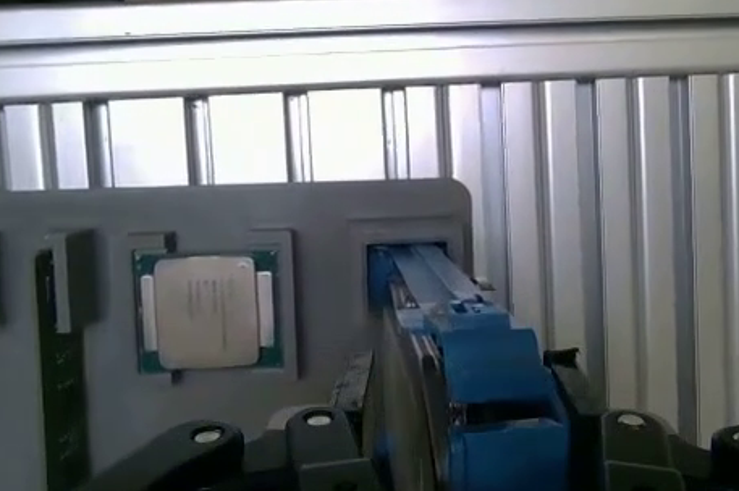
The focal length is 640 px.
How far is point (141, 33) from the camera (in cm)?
25.4
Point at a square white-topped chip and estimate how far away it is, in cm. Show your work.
Pixel: (206, 294)
Endpoints: (203, 257), (209, 367)
Apparent size = √((209 - 203)² + (367 - 257)²) = 110 px
True size ≈ 4.2 cm
Distance = focal length · true size / apparent size = 640 · 4.2 / 110 = 24.4 cm
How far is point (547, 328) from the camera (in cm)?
26.7
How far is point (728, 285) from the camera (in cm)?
27.2
